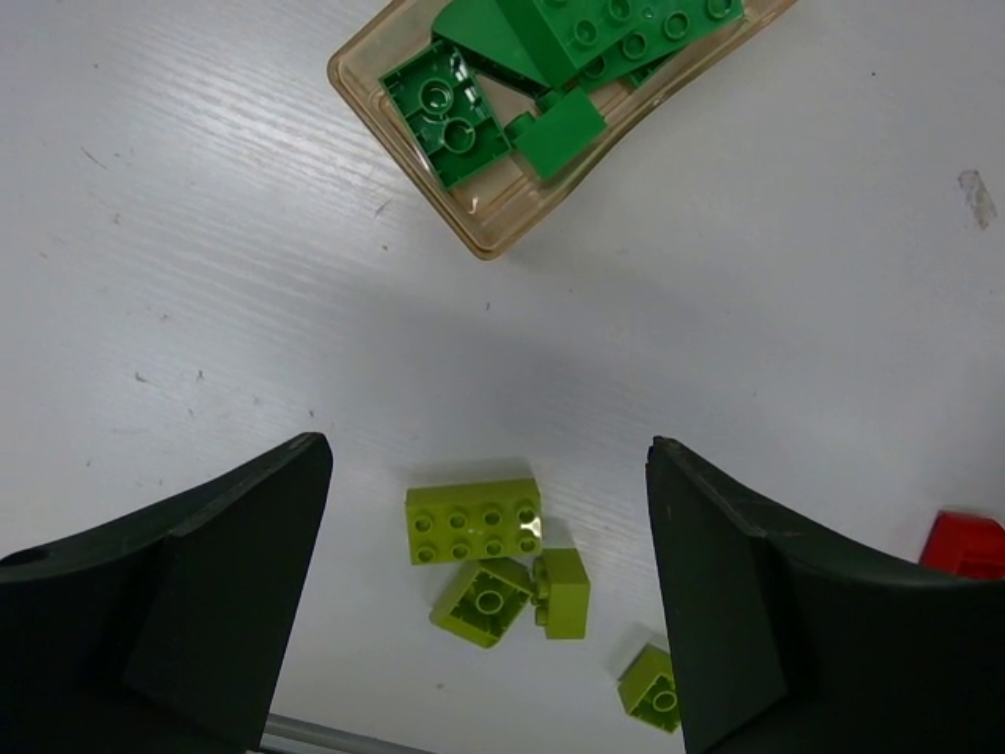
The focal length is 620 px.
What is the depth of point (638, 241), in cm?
27.8
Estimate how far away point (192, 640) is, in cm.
8.9
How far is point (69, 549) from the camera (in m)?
0.08
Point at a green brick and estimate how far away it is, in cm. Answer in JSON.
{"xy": [462, 522], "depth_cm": 28.7}
